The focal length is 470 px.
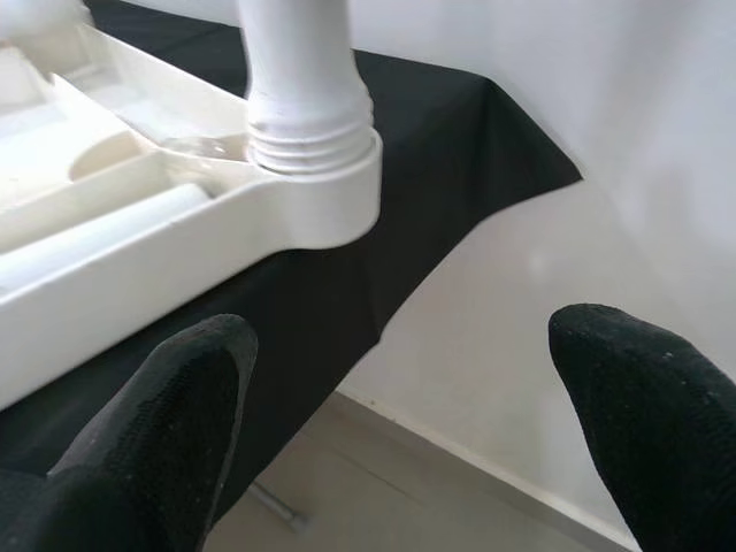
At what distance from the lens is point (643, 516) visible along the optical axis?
2.85 inches

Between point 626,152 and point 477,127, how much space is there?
122 mm

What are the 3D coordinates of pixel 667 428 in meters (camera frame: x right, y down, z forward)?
(0.042, 0.022, 0.067)

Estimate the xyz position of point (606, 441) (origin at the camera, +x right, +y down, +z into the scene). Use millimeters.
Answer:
(40, 28, 81)

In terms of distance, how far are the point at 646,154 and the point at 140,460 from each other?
0.417 metres

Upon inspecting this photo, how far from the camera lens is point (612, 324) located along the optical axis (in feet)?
0.280

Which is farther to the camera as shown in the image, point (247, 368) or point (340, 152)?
point (340, 152)

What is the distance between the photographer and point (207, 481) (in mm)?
76

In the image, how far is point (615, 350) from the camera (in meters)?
0.080

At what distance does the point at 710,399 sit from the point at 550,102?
14.83 inches

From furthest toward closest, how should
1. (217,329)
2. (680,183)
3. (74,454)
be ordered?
(680,183)
(217,329)
(74,454)

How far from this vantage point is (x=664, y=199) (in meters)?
0.387

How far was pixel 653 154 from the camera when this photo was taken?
0.371 meters

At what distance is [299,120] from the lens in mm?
182

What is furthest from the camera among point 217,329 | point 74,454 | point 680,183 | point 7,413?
point 680,183

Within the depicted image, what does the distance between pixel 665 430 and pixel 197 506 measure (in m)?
0.070

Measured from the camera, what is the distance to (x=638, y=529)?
0.074 meters

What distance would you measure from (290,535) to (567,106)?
774 mm

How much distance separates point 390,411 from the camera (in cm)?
90.0

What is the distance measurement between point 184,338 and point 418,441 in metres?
0.872

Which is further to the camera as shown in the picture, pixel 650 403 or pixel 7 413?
pixel 7 413

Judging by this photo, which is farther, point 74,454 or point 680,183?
point 680,183

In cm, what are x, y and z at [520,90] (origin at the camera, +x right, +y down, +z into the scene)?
(12.4, -15.7, 39.8)
